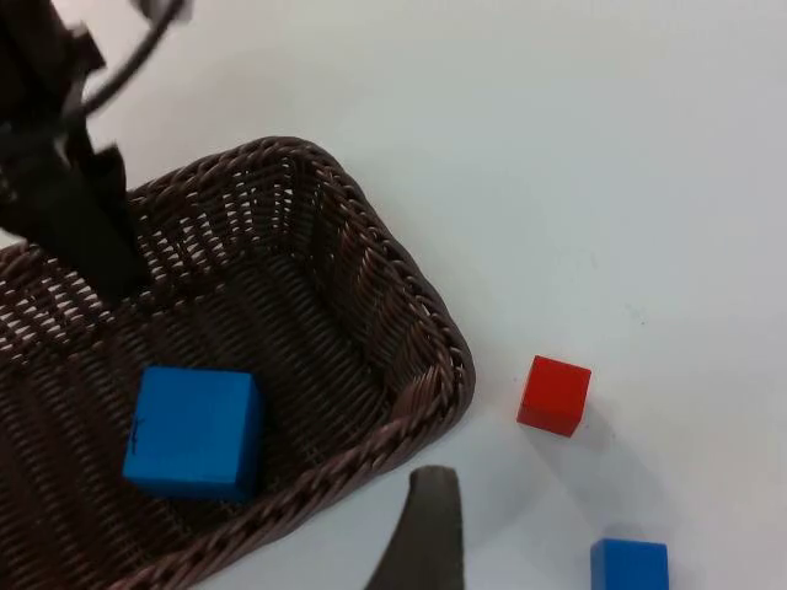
Prompt: If the wrist turned the camera away from the red block seen at (556, 387), would it be turning right or left?
Response: left

Prompt: Which way would you flick the small blue block seen at (198, 418), right or left from the camera's view, to shrink its gap to the red block seen at (556, 387)?
Response: right

